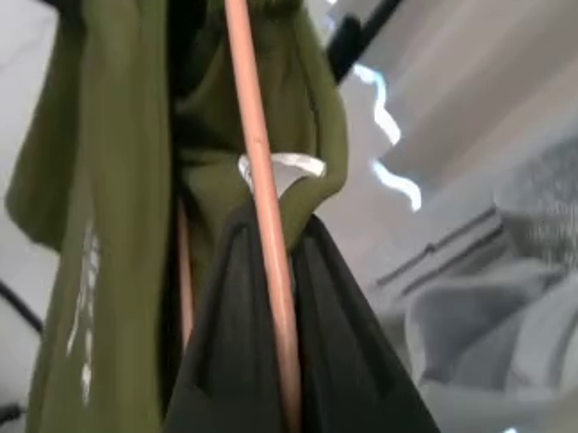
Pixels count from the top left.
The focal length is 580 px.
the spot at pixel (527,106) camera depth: 1.28 m
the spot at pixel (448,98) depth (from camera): 1.47 m
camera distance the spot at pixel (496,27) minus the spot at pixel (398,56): -0.30 m
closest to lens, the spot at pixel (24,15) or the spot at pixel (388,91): the spot at pixel (24,15)
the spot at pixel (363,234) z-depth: 1.52 m
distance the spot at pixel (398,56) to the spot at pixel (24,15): 1.00 m
